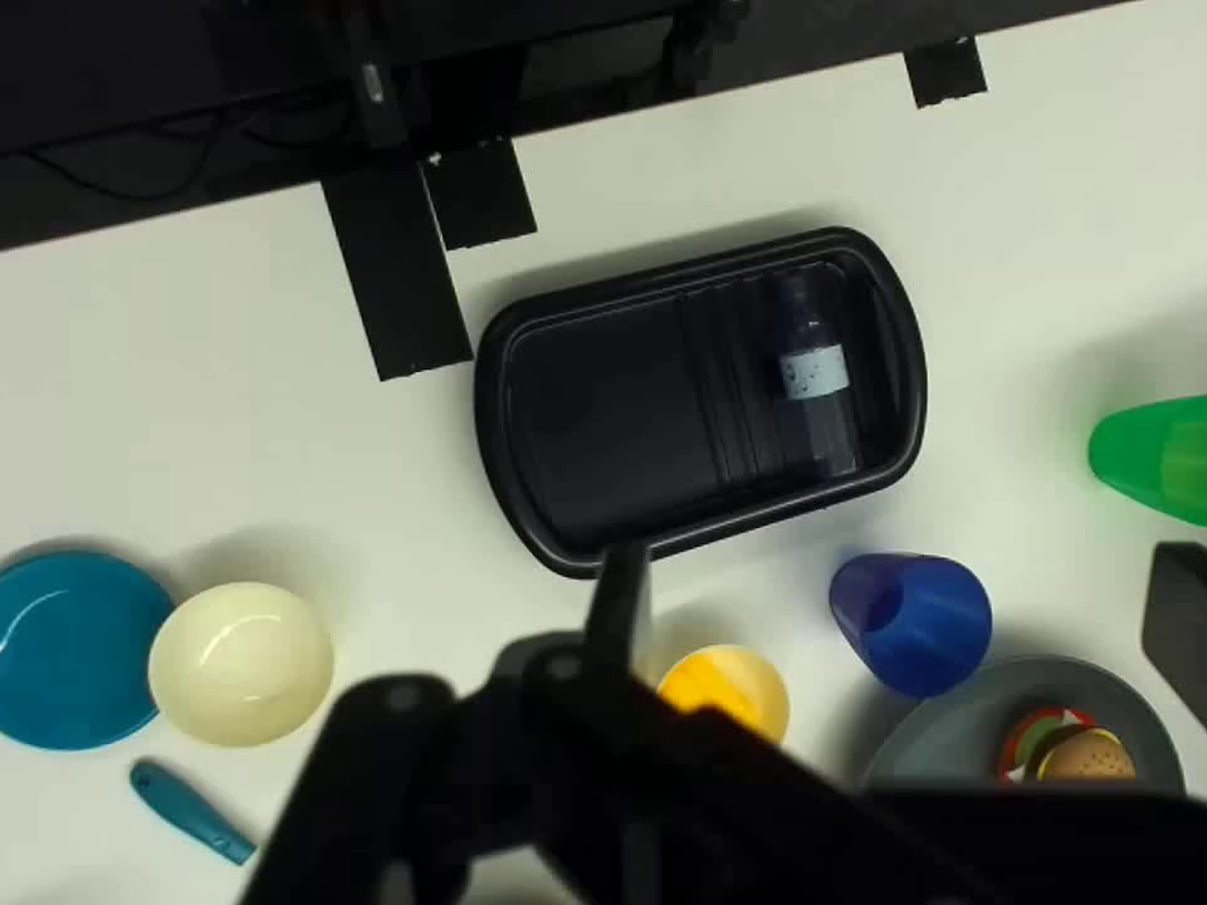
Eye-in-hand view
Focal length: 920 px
Query: Suppose the image is mirrored across its vertical midline. Is the blue cup then right or left of centre?
Result: Left
Query: If the blue cup rested centered on top of the black tray located at <626, 381>, would it hide the black tray located at <626, 381> from a camera looking straight down?
Result: No
Query: Which would you need a smaller bag to carry, the blue cup or the black tray located at <626, 381>?
Result: The blue cup
Query: Using clock directions with 12 straight ahead, is the blue cup nearer 3 o'clock or 9 o'clock for someone behind the camera facing the same way?
Result: 3 o'clock
